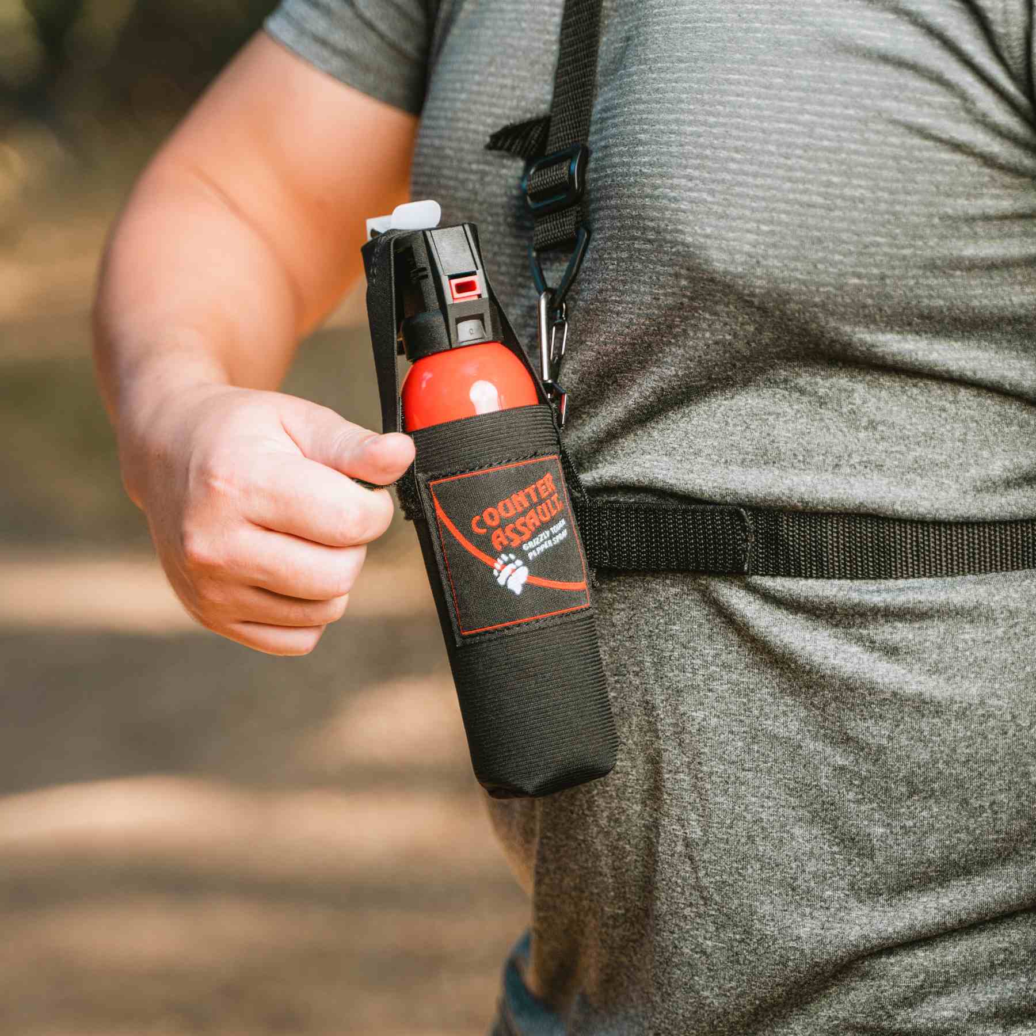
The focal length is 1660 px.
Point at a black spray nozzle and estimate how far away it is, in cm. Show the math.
Position in the image: (442, 291)
Endpoints: (435, 229), (449, 348)
Apparent size = √((449 - 435)² + (348 - 229)²) = 120 px
Real size ≈ 4.6 cm
Distance from the camera = focal length × real size / apparent size = 1660 × 4.6 / 120 = 63.6 cm
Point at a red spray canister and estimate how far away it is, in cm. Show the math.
Position in the image: (492, 515)
Endpoints: (418, 229), (559, 788)
Apparent size = √((559 - 418)² + (788 - 229)²) = 577 px
Real size ≈ 22.2 cm
Distance from the camera = focal length × real size / apparent size = 1660 × 22.2 / 577 = 63.9 cm
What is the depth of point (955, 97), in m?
0.614
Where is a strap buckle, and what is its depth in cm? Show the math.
Position in the image: (556, 181)
Endpoints: (528, 208), (587, 147)
Apparent size = √((587 - 528)² + (208 - 147)²) = 85 px
Real size ≈ 3.4 cm
Distance from the camera = focal length × real size / apparent size = 1660 × 3.4 / 85 = 66.4 cm
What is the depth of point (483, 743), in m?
0.644
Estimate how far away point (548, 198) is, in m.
0.667
